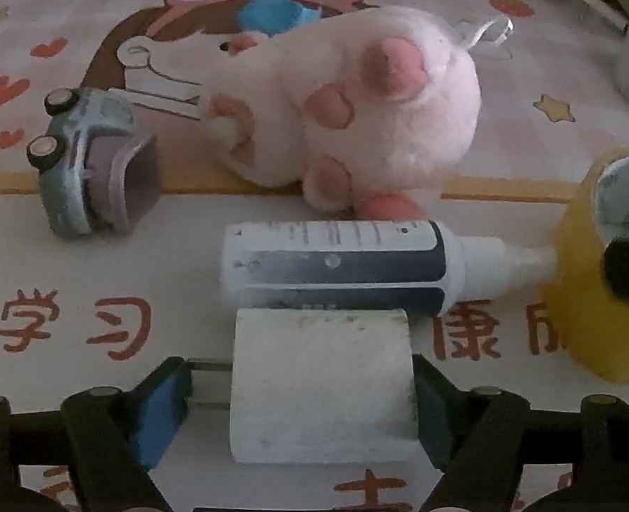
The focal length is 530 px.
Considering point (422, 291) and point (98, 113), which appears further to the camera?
point (98, 113)

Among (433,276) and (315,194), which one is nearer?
(433,276)

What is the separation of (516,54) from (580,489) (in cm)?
30.6

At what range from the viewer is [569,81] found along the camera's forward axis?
0.291 m

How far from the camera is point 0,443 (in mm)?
73

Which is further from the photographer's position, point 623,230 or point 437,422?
point 623,230

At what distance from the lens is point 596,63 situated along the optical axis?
311 millimetres

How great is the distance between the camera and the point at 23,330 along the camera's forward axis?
170mm

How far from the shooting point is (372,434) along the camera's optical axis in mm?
127

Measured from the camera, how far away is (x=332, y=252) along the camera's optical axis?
15.7cm

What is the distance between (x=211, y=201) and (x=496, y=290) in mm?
116

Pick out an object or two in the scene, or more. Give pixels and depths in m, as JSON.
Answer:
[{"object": "pink plush toy", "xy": [367, 113], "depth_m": 0.167}, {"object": "white-and-navy tube", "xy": [367, 264], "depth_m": 0.158}, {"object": "small grey toy car", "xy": [92, 162], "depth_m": 0.174}, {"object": "white plug adapter", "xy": [322, 388], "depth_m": 0.131}]

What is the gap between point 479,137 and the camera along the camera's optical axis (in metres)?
0.248

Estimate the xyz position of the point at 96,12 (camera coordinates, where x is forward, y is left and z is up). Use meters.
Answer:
(0.316, 0.151, 0.168)

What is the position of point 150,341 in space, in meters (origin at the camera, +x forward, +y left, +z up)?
(0.172, 0.056, -0.029)

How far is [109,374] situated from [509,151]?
0.204m

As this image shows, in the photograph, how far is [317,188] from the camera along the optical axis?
0.195 m

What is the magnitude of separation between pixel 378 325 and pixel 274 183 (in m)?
0.086
